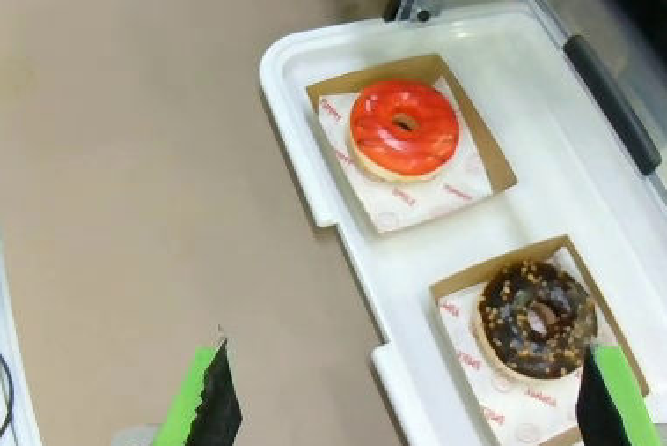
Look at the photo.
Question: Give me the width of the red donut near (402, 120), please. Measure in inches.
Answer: Somewhere near 3.4 inches.

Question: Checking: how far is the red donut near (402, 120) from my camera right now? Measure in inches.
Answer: Close to 20.1 inches.

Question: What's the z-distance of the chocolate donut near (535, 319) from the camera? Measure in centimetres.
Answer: About 45.0 centimetres.

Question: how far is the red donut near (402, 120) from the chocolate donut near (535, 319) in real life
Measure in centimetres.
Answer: Around 18.8 centimetres, point to point.

